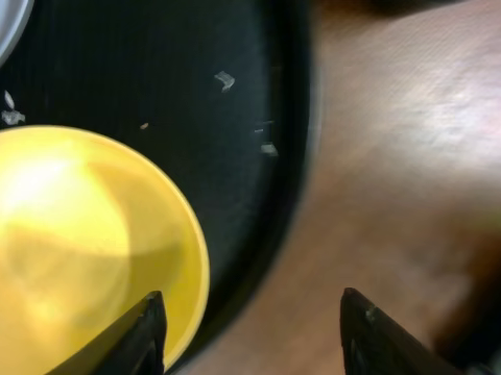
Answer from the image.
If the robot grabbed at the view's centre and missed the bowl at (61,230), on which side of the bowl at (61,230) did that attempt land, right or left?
Right

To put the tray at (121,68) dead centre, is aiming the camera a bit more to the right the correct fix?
No

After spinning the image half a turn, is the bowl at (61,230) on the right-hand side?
Yes

